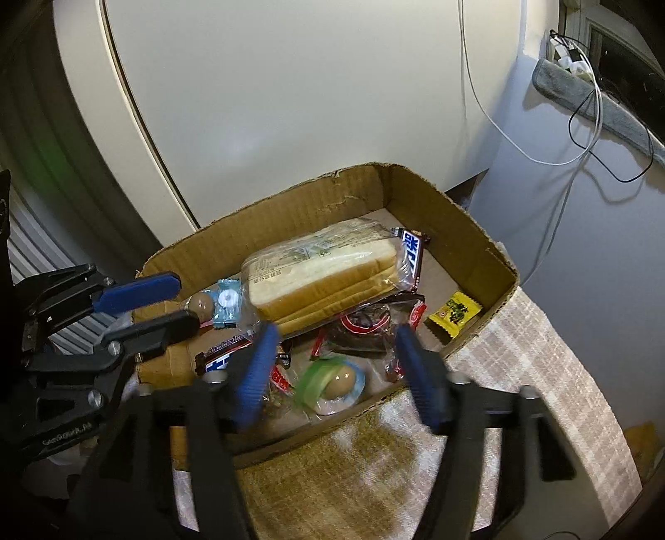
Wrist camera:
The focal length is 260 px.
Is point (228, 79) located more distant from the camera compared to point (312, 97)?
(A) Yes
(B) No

(B) No

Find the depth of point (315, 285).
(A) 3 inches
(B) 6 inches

(B) 6 inches

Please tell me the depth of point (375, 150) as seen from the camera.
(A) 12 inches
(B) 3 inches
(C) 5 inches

(A) 12 inches

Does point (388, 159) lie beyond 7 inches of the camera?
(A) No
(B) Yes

(B) Yes

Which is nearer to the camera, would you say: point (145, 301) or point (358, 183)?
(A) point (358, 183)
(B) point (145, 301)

(B) point (145, 301)

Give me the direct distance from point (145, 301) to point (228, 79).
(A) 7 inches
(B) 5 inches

(A) 7 inches

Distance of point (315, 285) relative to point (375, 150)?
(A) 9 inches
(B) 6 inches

(A) 9 inches

